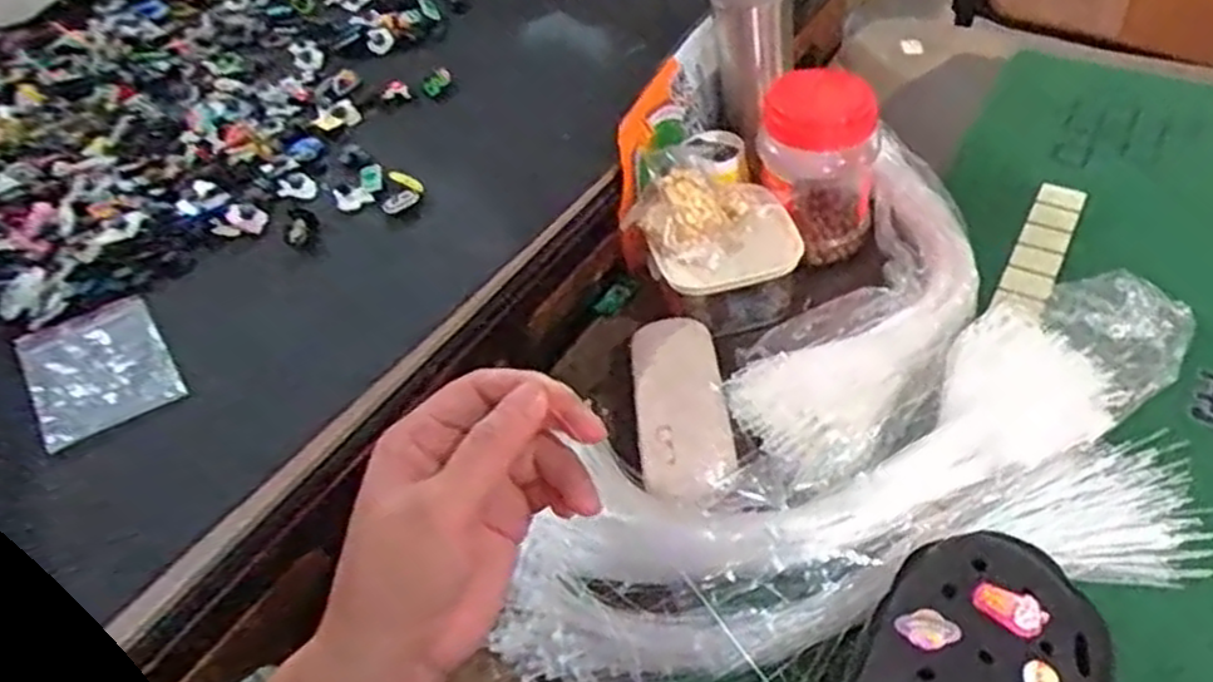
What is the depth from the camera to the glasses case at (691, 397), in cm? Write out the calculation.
Opposite edges: (667, 318), (694, 499)
Physical span across the line of sight ≈ 12.5 cm
Apparent span = √((694 - 667)² + (499 - 318)²) = 183 px
Focal length ≈ 880 px
Depth = focal length · physical span / apparent span = 880 · 12.5 / 183 = 60.1 cm
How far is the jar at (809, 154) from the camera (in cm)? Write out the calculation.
Opposite edges: (816, 68), (816, 265)
Physical span across the line of sight ≈ 15.9 cm
Apparent span = 265 - 68 = 197 px
Depth = focal length · physical span / apparent span = 880 · 15.9 / 197 = 71.0 cm
